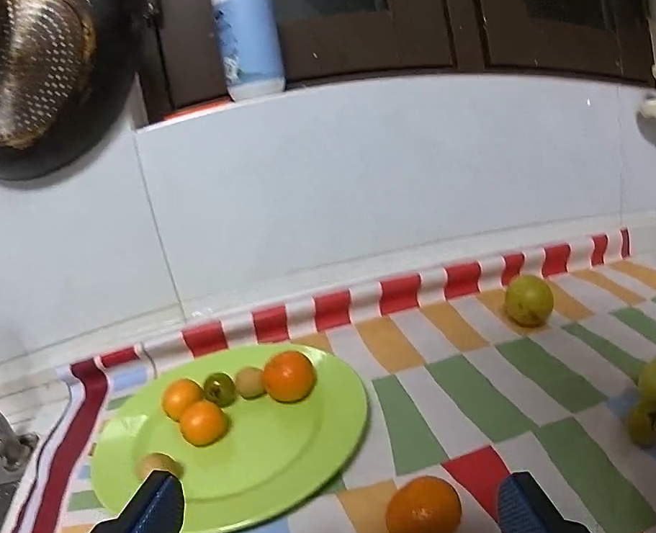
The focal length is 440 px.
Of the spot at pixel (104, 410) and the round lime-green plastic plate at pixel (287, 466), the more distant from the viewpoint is the spot at pixel (104, 410).
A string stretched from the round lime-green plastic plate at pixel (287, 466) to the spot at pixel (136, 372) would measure 24.5 centimetres.
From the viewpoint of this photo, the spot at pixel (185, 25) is 43.1 centimetres away.
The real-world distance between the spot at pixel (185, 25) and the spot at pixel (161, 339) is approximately 35.0 centimetres.
